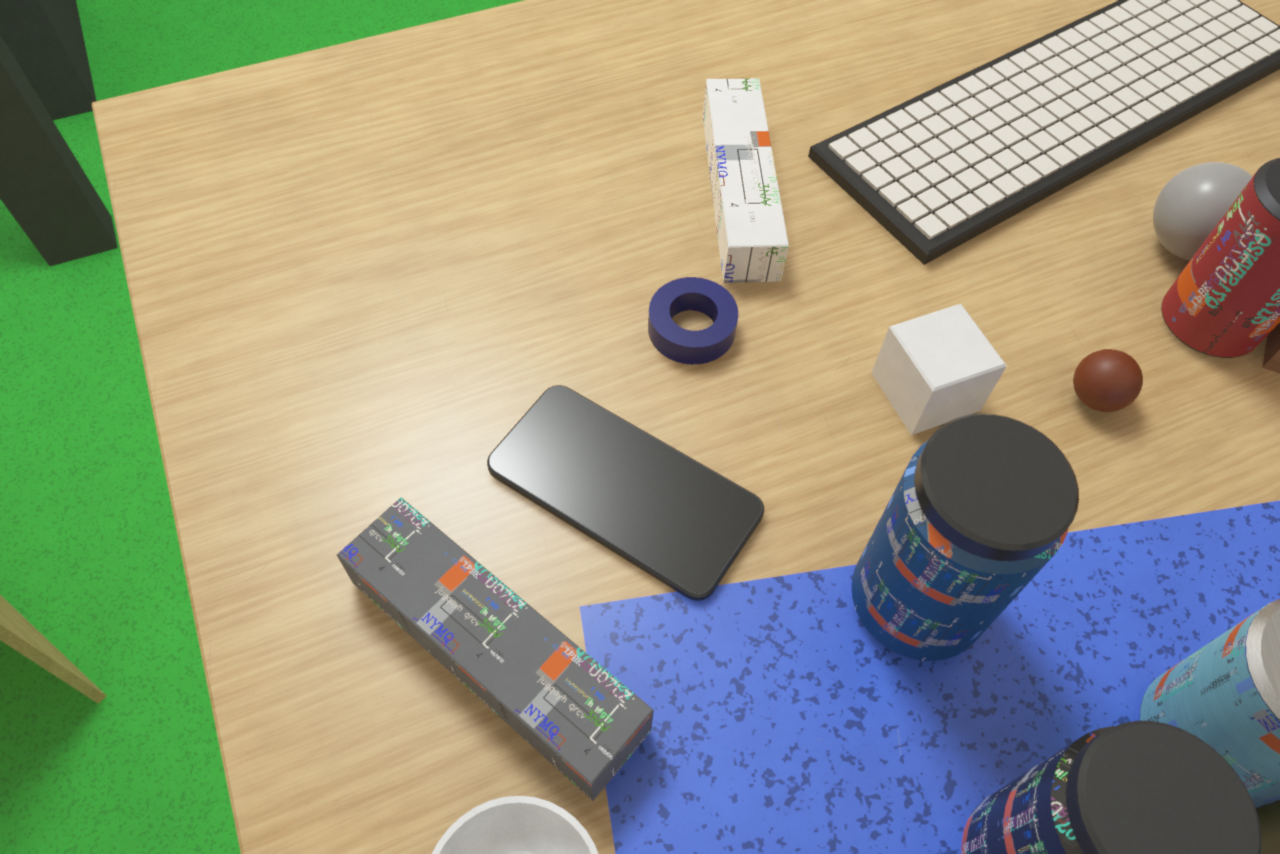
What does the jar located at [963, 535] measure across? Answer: Around 74 millimeters.
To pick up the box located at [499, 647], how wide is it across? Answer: Around 50 millimeters.
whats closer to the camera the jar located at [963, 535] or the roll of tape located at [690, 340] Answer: The jar.
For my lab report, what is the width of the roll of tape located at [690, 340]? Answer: Around 58 millimeters.
